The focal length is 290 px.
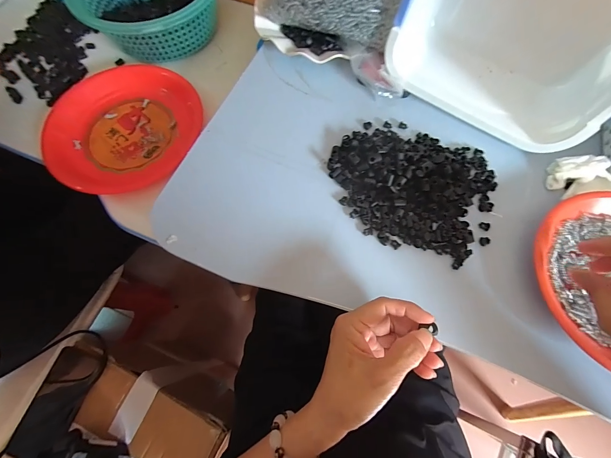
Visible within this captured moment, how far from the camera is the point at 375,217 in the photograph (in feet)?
1.112

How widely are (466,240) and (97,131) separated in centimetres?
54.3

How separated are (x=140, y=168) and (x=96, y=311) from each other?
0.337m

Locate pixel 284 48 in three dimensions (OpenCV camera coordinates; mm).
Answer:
(-29, -247, 398)

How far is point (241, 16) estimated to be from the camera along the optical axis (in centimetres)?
51.5

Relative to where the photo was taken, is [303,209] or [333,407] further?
[303,209]

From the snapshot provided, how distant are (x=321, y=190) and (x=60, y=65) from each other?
0.500 m

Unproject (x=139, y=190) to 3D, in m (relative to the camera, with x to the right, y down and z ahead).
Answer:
(-0.244, -0.057, 0.427)

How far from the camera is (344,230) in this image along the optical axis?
0.335m

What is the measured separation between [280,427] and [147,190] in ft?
1.182

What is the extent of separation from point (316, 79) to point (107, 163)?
326 millimetres

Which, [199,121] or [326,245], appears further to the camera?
[199,121]

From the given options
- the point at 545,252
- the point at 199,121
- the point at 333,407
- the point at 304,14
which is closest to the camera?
the point at 333,407

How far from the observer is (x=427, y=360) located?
0.836 feet

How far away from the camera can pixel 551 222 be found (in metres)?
0.317

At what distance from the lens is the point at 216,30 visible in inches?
20.18

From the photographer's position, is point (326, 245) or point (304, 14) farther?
point (304, 14)

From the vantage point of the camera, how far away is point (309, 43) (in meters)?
0.404

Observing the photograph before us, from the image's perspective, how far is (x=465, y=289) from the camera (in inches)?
12.51

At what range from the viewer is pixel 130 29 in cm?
42.4

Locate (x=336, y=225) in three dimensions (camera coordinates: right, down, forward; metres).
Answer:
(0.036, -0.004, 0.338)

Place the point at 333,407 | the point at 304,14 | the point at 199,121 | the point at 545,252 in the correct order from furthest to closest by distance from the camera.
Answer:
the point at 199,121 > the point at 304,14 > the point at 545,252 > the point at 333,407

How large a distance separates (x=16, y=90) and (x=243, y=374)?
58.7cm
